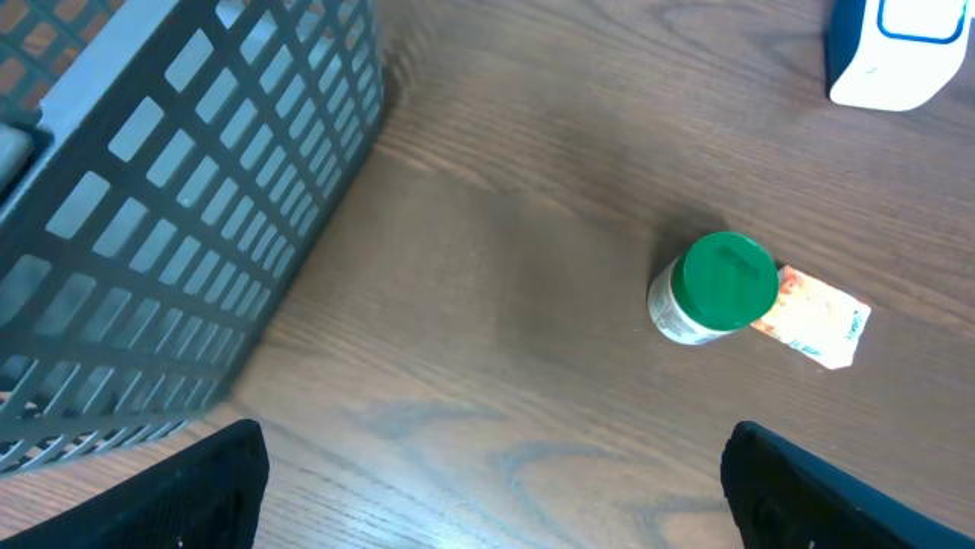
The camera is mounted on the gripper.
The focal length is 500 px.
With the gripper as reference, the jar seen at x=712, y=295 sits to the right.
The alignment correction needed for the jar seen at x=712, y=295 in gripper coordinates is 14.8 cm to the right and 8.5 cm down.
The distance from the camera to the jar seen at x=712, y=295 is 33.0 cm.
